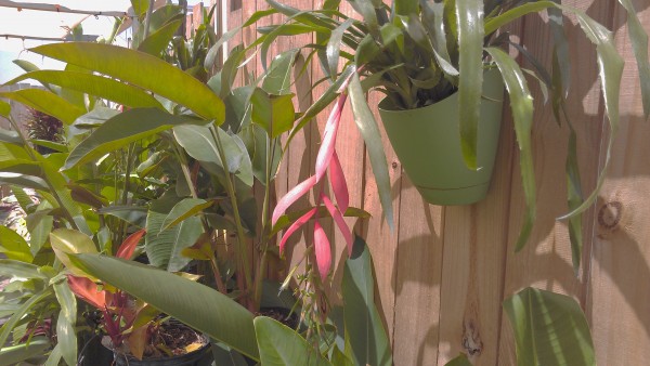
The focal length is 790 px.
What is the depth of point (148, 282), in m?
1.284
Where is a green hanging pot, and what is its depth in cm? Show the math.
Location: (443, 145)
Edge pixels: (411, 179), (503, 92)
Size in the image = √((503 - 411)² + (179 - 92)²) = 127 px
Physical size ≈ 18.7 cm
Distance from the camera = focal length × physical size / size in the image = 790 × 18.7 / 127 = 116.3 cm
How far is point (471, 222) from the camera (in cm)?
129.8
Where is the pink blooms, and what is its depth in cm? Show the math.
Location: (338, 191)
Edge pixels: (321, 277), (342, 93)
Size in the image = √((342 - 321)² + (277 - 93)²) = 185 px
Physical size ≈ 26.0 cm
Distance from the camera = focal length × physical size / size in the image = 790 × 26.0 / 185 = 111.0 cm
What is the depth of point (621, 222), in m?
1.061
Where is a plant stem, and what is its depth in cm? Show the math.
Location: (236, 212)
Edge pixels: (212, 126), (254, 305)
Size in the image = √((254 - 212)² + (305 - 126)²) = 184 px
Physical size ≈ 40.5 cm
Distance from the camera = focal length × physical size / size in the image = 790 × 40.5 / 184 = 173.9 cm
